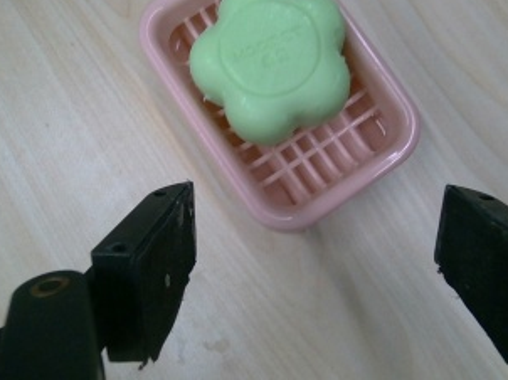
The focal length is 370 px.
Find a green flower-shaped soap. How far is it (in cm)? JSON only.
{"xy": [266, 63], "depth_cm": 13.6}
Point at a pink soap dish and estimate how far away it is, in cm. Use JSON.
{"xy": [295, 179], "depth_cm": 16.8}
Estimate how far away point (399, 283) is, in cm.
17.9
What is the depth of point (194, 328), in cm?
17.8
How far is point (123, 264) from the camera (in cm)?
6.4
